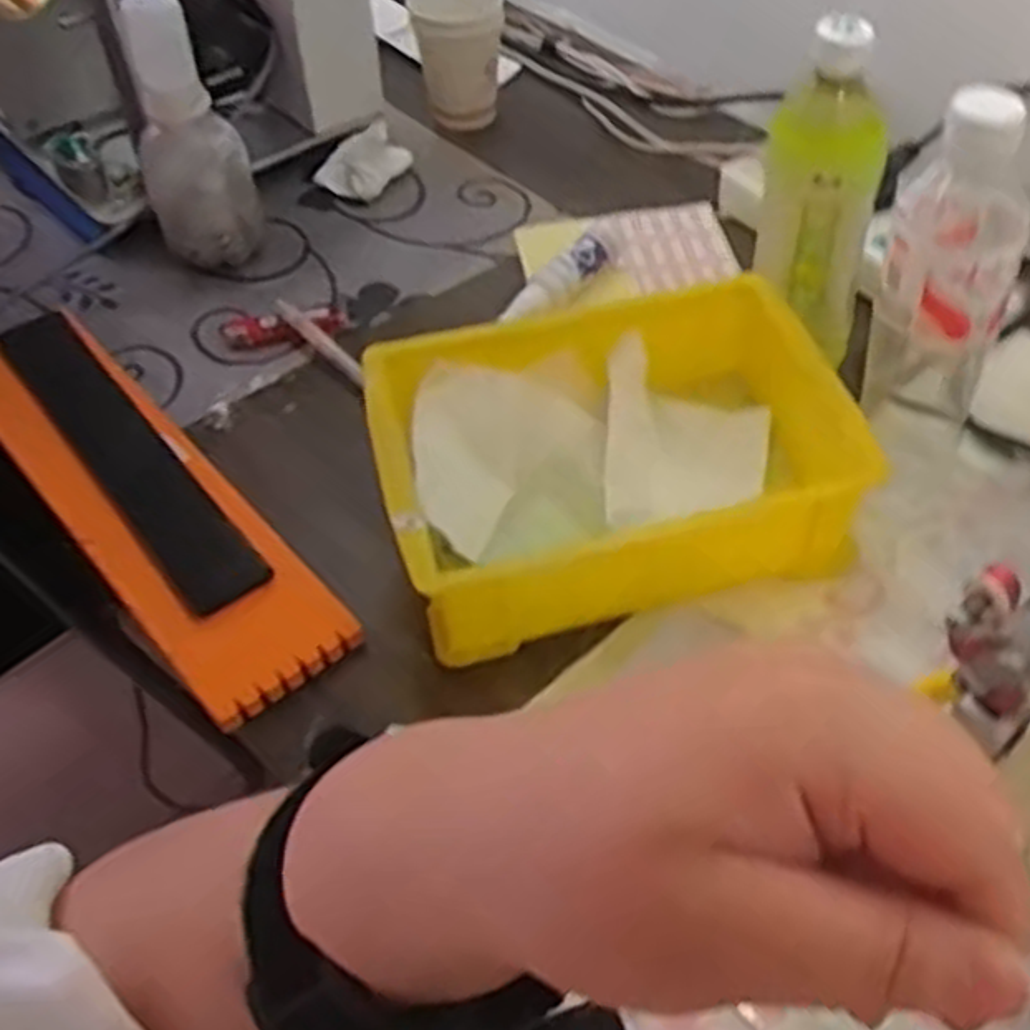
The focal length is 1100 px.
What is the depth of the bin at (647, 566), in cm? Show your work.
Edges: (389, 524), (857, 405)
True span ≈ 26.8 cm
Apparent span = √((857 − 389)² + (524 − 405)²) = 483 px
Depth = focal length × true span ÷ apparent span = 1100 × 26.8 ÷ 483 = 61.0 cm
